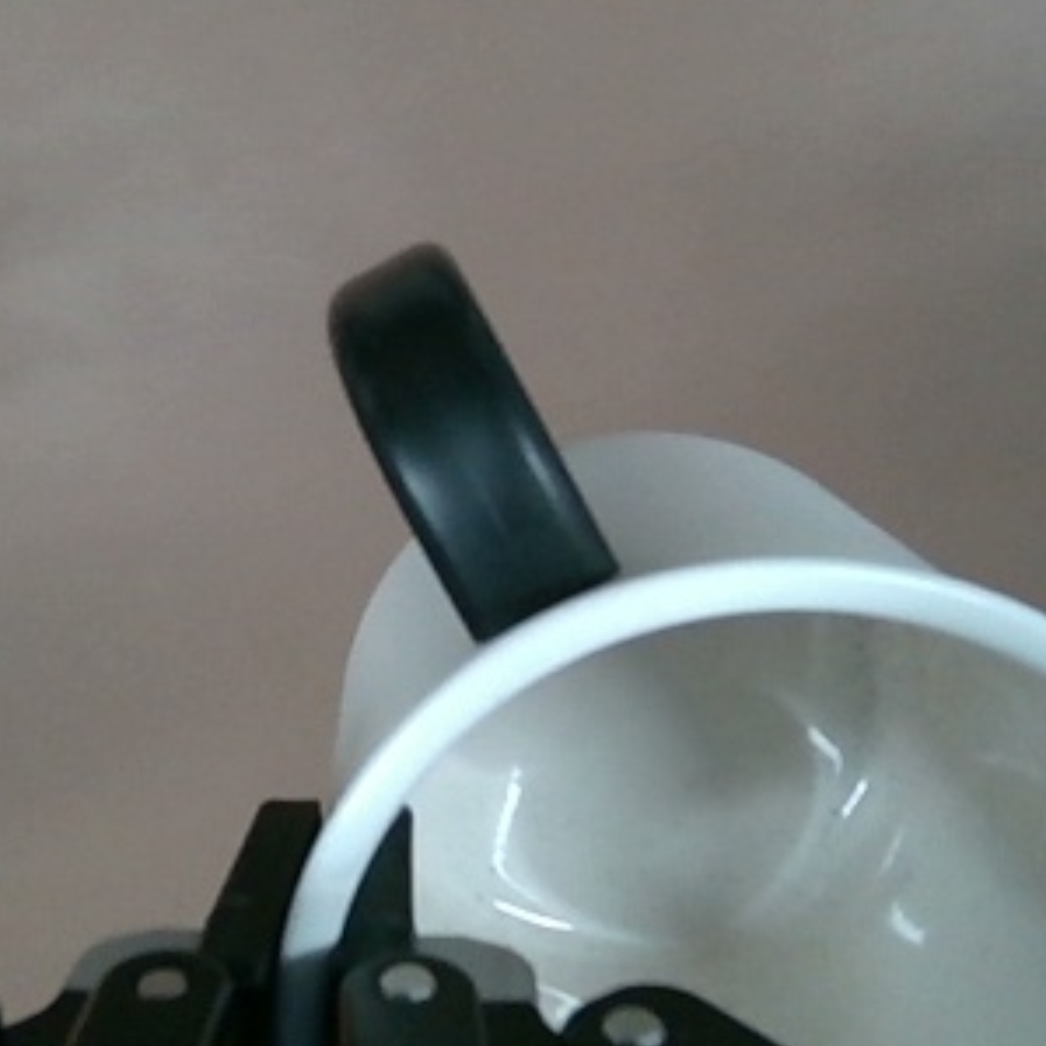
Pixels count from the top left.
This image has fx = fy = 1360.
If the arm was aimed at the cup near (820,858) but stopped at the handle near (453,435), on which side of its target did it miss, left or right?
left
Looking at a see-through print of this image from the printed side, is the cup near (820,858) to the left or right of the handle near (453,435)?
right
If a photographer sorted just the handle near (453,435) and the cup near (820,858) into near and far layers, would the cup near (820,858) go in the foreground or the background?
the background
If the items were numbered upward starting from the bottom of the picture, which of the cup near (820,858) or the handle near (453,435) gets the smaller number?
the cup
